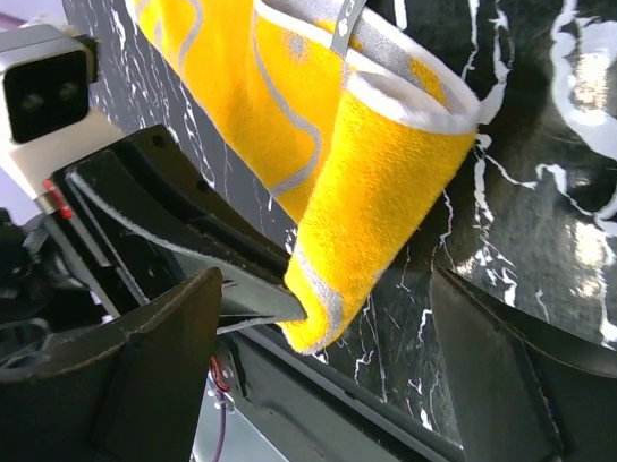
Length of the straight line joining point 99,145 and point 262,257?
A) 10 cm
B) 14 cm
A
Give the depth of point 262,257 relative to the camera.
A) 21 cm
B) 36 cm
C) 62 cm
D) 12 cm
A
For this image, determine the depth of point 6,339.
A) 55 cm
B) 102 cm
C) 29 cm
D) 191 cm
C
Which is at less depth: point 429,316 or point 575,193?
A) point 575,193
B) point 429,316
A
